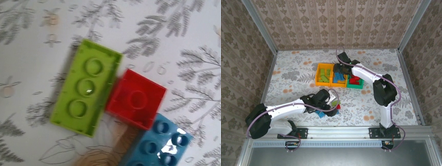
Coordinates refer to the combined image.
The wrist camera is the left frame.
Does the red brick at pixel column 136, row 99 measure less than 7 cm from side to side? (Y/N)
Y
